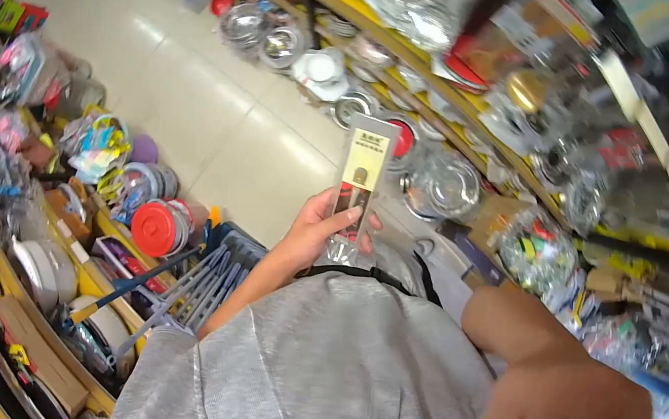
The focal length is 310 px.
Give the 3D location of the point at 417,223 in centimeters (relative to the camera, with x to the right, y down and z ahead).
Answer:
(40.3, 6.8, 148.1)

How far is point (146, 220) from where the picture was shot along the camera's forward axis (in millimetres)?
1114

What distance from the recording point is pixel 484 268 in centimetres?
121.9

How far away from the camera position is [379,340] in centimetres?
29.9

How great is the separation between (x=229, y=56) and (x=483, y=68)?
1.30 metres

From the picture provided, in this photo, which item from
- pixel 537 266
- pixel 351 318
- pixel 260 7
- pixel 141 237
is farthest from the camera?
pixel 260 7

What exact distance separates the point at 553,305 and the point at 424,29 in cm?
97.7

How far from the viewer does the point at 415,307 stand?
0.39 meters

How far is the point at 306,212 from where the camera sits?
39.9 centimetres

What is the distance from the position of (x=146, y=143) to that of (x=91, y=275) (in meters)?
0.78

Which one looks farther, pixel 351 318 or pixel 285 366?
pixel 351 318

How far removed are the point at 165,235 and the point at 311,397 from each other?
42.65 inches

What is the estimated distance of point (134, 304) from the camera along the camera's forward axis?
934 millimetres

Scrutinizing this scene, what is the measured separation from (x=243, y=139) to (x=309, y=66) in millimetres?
506

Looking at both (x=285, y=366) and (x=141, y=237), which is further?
(x=141, y=237)

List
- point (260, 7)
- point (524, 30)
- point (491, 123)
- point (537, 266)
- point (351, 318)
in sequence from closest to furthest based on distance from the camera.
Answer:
1. point (351, 318)
2. point (524, 30)
3. point (491, 123)
4. point (537, 266)
5. point (260, 7)

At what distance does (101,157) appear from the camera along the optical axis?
1.05 meters

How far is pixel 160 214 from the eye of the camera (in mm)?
1116

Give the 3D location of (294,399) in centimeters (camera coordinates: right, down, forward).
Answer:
(-3.2, 15.1, 21.4)

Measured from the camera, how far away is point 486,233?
1028mm

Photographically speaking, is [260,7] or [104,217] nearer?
[104,217]

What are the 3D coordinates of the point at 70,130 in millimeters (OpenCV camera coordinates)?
(-1531, -471, 1285)

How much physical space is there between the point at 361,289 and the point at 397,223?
3.831ft
